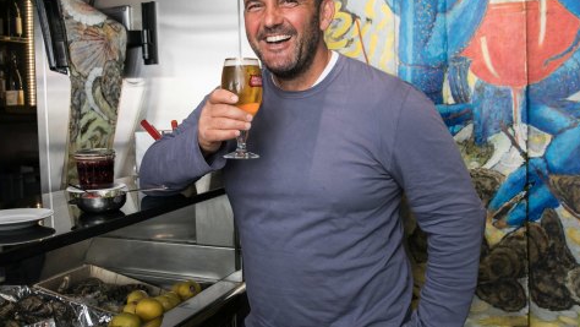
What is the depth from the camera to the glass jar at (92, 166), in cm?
152.5
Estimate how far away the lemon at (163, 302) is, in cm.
169.6
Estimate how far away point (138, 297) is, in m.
1.70
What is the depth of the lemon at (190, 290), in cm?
184.2
